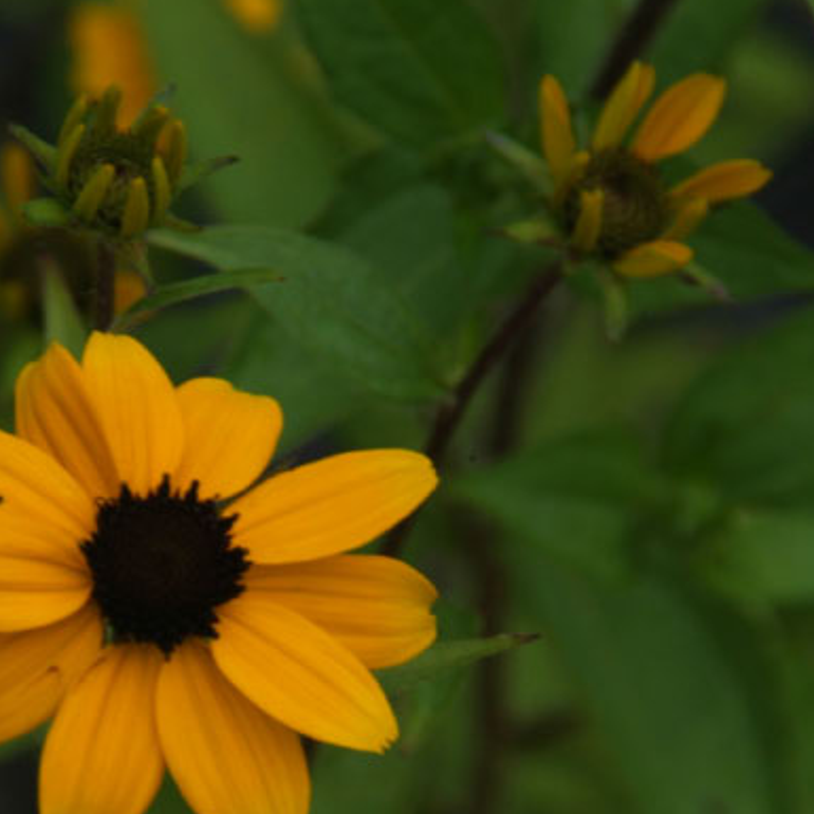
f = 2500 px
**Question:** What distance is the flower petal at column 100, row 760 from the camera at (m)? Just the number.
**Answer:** 0.195

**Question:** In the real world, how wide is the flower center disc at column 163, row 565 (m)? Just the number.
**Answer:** 0.013

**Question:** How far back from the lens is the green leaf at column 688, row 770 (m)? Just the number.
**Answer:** 0.281

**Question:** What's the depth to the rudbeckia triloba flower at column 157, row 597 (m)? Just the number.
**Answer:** 0.200

